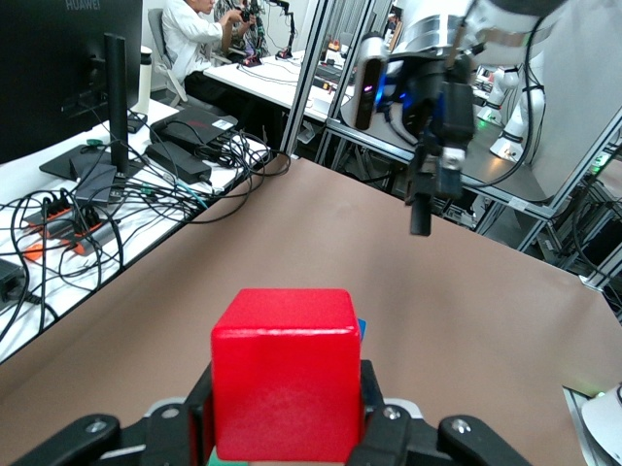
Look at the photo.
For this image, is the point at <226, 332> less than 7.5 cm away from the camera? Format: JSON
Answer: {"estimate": false}
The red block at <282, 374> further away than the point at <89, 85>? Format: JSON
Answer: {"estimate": false}
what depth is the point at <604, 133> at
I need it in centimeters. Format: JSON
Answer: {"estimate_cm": 181.7}
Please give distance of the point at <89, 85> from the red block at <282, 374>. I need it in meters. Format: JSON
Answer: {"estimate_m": 1.012}
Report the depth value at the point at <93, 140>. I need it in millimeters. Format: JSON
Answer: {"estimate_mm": 1062}
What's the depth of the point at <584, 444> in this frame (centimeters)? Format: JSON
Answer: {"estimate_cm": 72.4}
